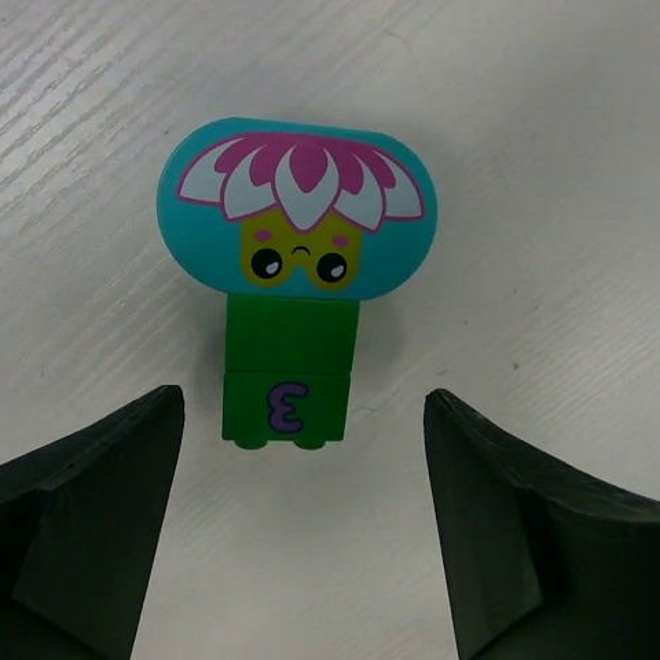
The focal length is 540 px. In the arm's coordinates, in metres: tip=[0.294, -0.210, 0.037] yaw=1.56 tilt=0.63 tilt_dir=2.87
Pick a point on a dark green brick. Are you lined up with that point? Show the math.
Dark green brick: pixel (290, 380)
Spot straight below the gripper: (299, 399)
Error right in the image ≈ -0.004 m
Error up in the image ≈ 0.012 m
Image right, in the arm's axes = (cos(yaw), sin(yaw)) = (cos(1.56), sin(1.56)) = (0.011, 1.000)
Image up, in the arm's axes = (-sin(yaw), cos(yaw)) = (-1.000, 0.011)
Move = error right * image right + error up * image up = -0.004 * (0.011, 1.000) + 0.012 * (-1.000, 0.011) = (-0.012, -0.004) m
Goal = tip + move = (0.294, -0.210) + (-0.012, -0.004) = (0.282, -0.214) m
Length of the move = sqrt((-0.012)^2 + (-0.004)^2) = 0.013 m
Lined up (within 0.02 m)? 0.013 < 0.02, so yes
